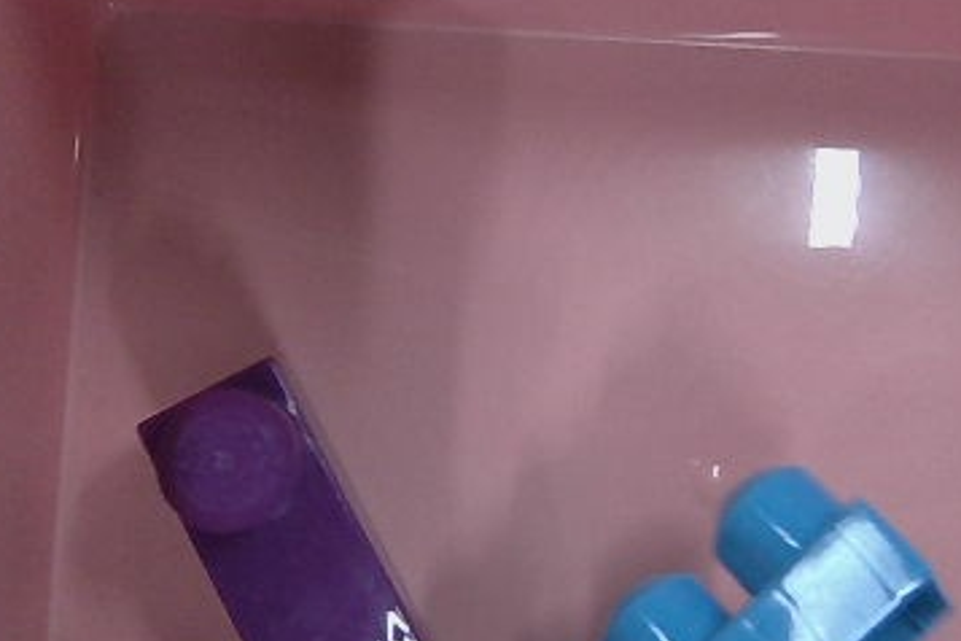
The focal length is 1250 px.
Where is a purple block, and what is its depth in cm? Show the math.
Position in the image: (321, 615)
Endpoints: (238, 628), (378, 553)
Apparent size = √((378 − 238)² + (628 − 553)²) = 159 px
True size ≈ 3.2 cm
Distance = focal length × true size / apparent size = 1250 × 3.2 / 159 = 25.2 cm
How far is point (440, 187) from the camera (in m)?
0.30
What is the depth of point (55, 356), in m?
0.28
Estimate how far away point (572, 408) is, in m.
0.30
